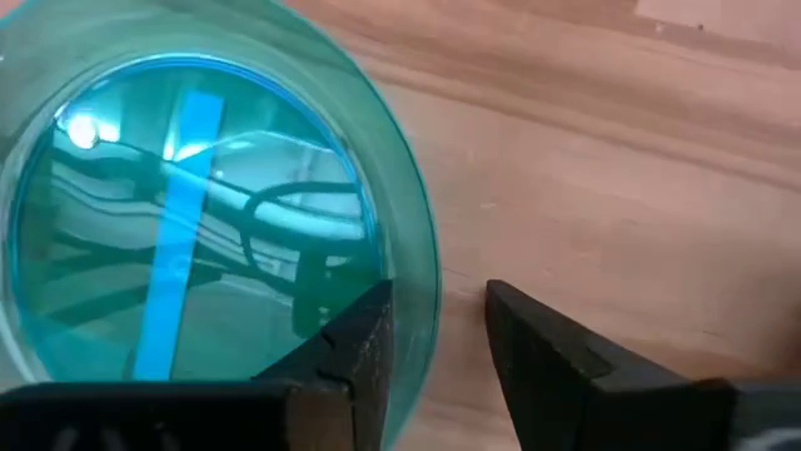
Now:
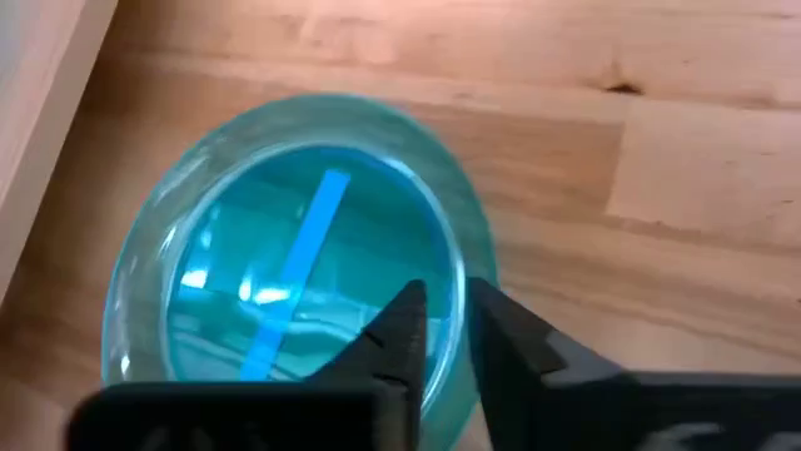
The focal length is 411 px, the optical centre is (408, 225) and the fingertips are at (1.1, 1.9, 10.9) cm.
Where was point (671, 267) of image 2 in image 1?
[714, 91]
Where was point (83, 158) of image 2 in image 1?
out of view
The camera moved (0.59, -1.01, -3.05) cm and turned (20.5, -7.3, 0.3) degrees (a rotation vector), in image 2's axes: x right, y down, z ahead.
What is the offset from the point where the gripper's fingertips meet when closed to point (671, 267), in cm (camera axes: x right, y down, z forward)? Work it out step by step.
Match in image 1: (714, 91)
Lens distortion: small
Corrected for the turn = (714, 91) rotated by (-20.5, 7.3, -0.3) degrees = (784, 235)
Disparity in x = 784 - 671 = 113 px
Pixels from centre = 784 - 408 = 376 px
Depth = (focal length · move right - pixels from centre · move ahead) / disparity = (411 · 0.59 - 376 · (-3.05)) / 113 = (242.49 - (-1146.8)) / 113 = 1389.29 / 113 = 12.3 cm
Right of the camera = (x - centre x) · depth / focal length = (671 - 408) · 12.3 / 411 = 7.9 cm
Down from the camera = (y - centre y) · depth / focal length = (267 - 225) · 12.3 / 411 = 1.3 cm
From the fingertips = (right, down, depth) - fingertips = (7.9, 1.3, 12.3) - (1.1, 1.9, 10.9) = (6.8, -0.6, 1.4) cm
Would closing now pinch that exact spot? no
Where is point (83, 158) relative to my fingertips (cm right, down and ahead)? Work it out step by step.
Match in image 1: out of view, so can't triangulate
Estimated depth ≈ 22.0 cm
Right of the camera ≈ -17.7 cm
Down from the camera ≈ -3.7 cm
From the fingertips = (right, down, depth) - fingertips = (-17.7, -3.7, 22.0) - (1.1, 1.9, 10.9) = (-18.8, -5.6, 11.1) cm
Would closing now pinch that exact spot? no
